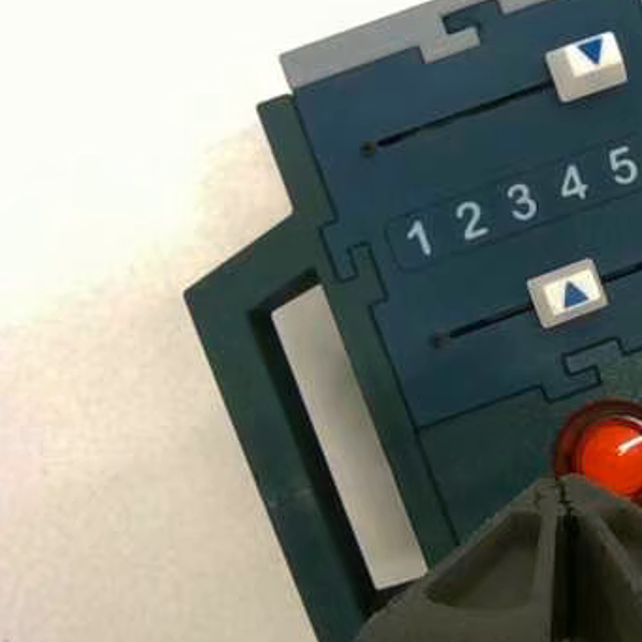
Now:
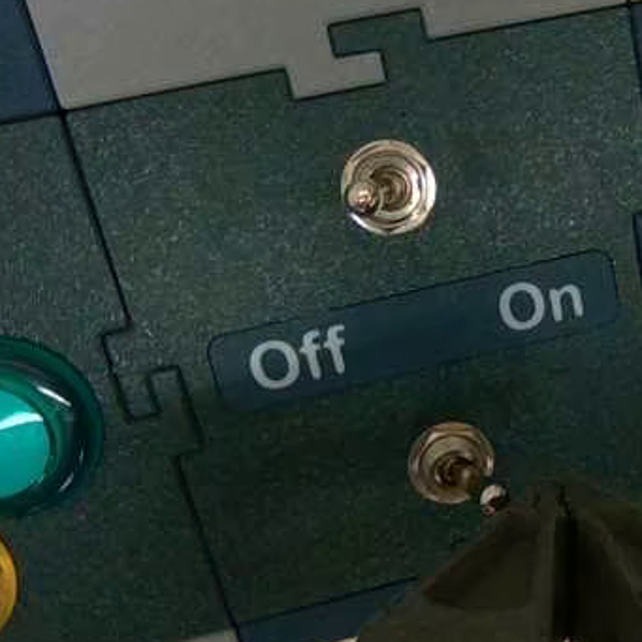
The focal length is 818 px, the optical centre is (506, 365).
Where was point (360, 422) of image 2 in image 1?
out of view
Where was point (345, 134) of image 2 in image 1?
out of view
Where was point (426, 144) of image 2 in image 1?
out of view
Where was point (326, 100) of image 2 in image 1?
out of view
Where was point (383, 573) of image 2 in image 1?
out of view
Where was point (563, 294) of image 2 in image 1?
out of view
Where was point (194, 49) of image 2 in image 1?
out of view
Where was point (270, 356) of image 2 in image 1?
out of view
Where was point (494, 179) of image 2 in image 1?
out of view
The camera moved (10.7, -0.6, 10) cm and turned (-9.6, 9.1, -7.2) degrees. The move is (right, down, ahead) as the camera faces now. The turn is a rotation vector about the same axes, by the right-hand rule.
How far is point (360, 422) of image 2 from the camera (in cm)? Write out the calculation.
Match in image 1: out of view, so can't triangulate
Depth ≈ 15.4 cm
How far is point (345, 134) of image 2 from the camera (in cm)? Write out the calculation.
Match in image 1: out of view, so can't triangulate
Depth ≈ 14.0 cm
